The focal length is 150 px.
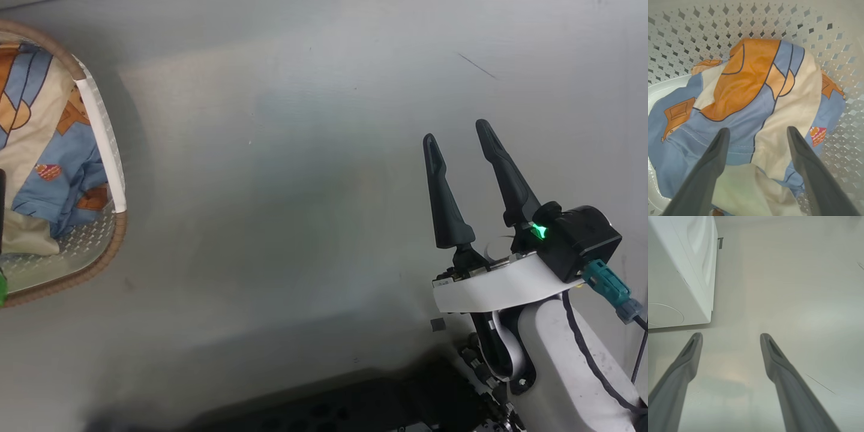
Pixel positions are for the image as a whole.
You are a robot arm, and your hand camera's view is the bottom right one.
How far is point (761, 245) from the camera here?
62.5 cm

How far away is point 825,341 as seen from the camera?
1.282ft

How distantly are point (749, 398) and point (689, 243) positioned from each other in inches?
13.54

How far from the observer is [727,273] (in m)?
0.54

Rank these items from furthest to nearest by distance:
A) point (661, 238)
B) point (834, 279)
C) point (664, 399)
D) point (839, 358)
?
point (834, 279)
point (839, 358)
point (661, 238)
point (664, 399)

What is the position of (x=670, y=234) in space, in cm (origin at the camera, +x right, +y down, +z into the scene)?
(-12.7, -13.6, 20.6)

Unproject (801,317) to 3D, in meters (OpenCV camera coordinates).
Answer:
(0.117, -0.016, 0.430)

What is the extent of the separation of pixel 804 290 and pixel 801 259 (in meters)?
0.14

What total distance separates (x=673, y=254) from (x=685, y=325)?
0.812 ft

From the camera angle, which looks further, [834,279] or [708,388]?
[834,279]

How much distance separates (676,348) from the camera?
14.77 inches

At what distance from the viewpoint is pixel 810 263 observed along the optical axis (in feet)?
1.80

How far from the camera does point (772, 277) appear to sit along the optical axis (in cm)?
52.2

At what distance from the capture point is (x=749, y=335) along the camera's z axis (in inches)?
15.83

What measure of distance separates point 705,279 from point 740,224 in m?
0.49

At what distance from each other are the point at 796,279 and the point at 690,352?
1.588ft

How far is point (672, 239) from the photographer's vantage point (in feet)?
0.70

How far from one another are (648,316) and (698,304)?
0.14 m

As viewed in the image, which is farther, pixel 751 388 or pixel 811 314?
pixel 811 314

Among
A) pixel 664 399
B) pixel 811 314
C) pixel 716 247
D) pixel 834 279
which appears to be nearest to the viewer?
pixel 664 399

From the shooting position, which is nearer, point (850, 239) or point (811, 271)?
point (811, 271)

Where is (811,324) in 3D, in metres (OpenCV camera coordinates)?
(0.140, 0.002, 0.419)

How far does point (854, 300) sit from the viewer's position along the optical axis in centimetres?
45.9
